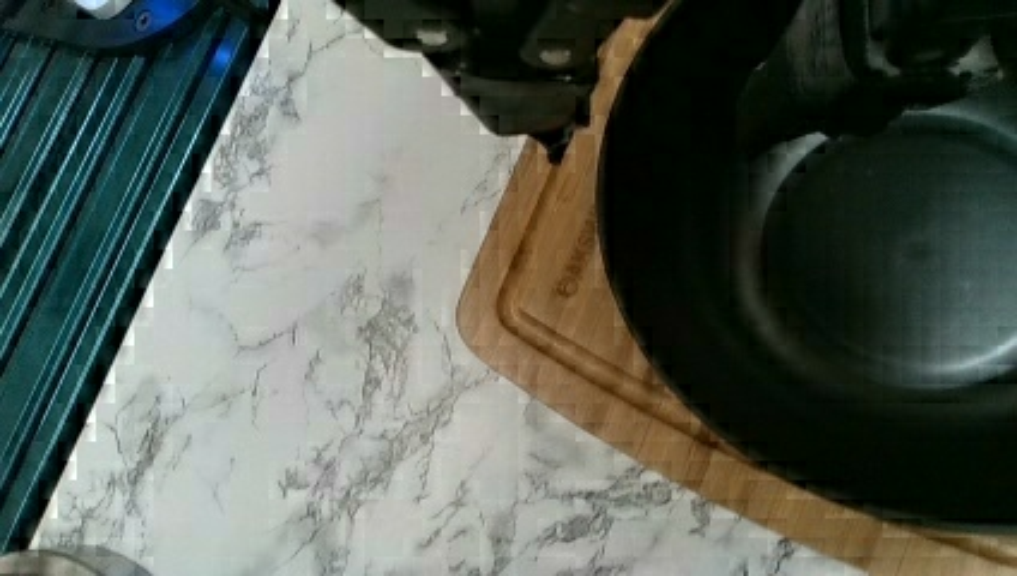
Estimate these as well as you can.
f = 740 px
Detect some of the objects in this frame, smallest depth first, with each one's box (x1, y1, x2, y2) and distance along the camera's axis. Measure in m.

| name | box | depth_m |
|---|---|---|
| black frying pan | [597, 0, 1017, 530] | 0.237 |
| wooden cutting board | [458, 22, 1017, 576] | 0.272 |
| green ridged tray | [0, 10, 264, 554] | 0.416 |

